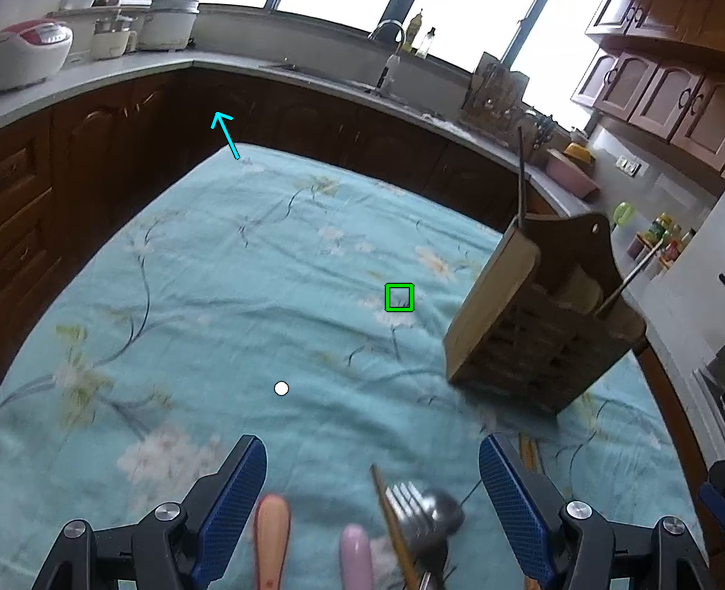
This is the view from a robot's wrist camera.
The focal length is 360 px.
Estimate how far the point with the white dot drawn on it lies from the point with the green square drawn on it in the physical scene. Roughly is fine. 18 centimetres
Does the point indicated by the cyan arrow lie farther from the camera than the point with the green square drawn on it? yep
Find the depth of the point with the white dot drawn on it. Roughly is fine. 26 centimetres
